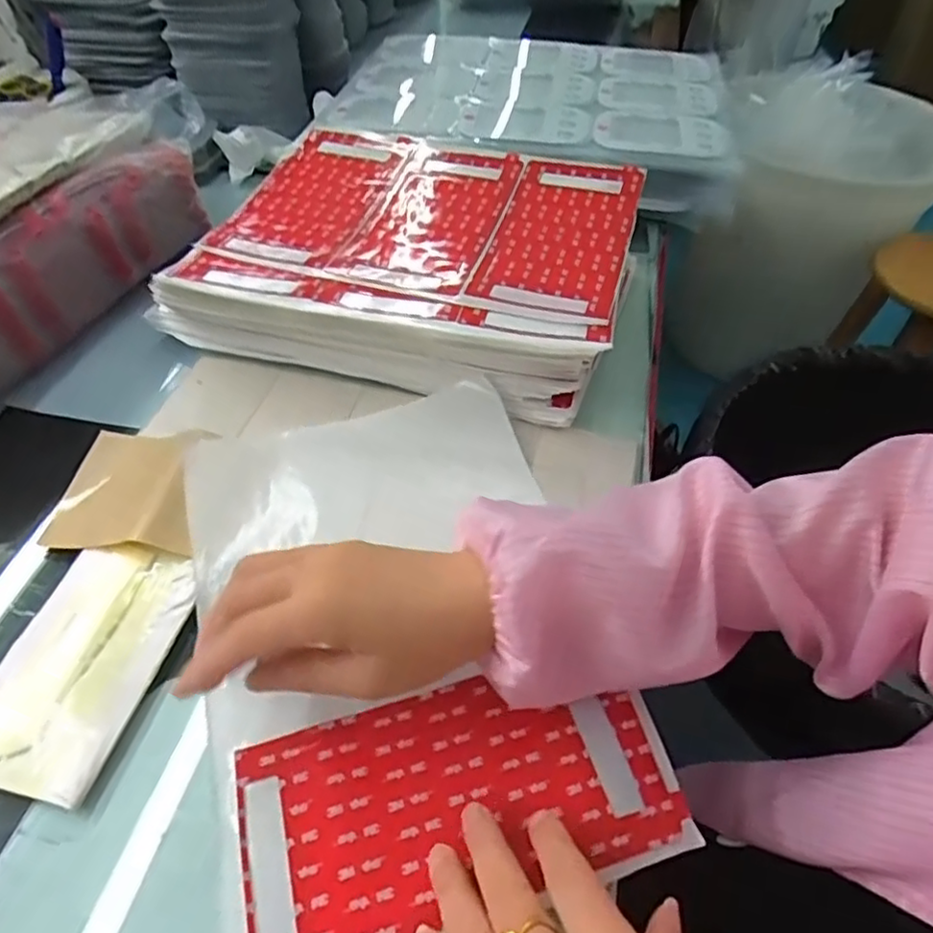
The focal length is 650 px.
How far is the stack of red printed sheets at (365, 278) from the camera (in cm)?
53.1
